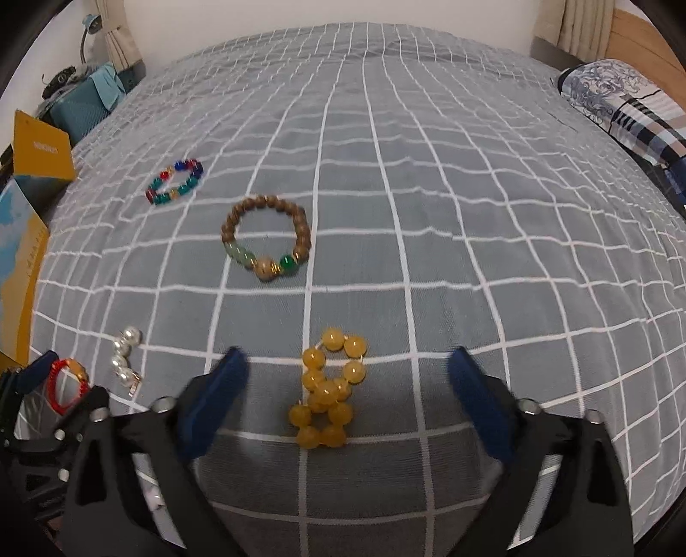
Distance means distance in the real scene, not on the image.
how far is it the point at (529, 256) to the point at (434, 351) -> 9.5 cm
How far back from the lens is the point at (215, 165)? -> 19.8 cm
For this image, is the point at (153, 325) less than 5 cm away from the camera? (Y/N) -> N
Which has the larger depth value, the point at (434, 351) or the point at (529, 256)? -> the point at (529, 256)
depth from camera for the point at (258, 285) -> 13.5 cm
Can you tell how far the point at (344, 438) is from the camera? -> 9.2 cm
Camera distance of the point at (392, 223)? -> 15.4 cm
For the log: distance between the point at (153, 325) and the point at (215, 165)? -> 15.0 cm
